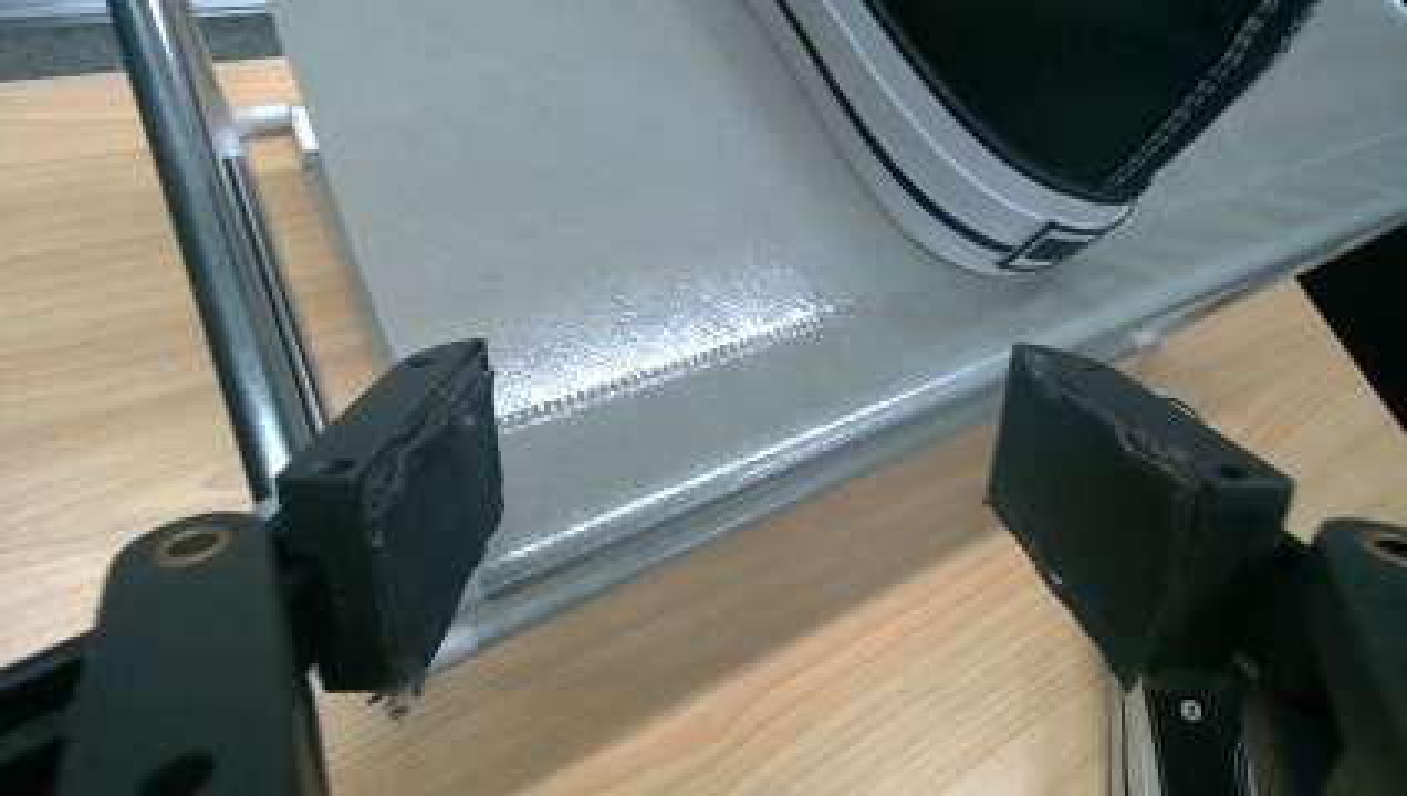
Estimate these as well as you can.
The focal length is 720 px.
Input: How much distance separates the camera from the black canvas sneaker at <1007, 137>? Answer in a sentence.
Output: The estimated depth of the black canvas sneaker at <1007, 137> from the camera is 15.1 cm.
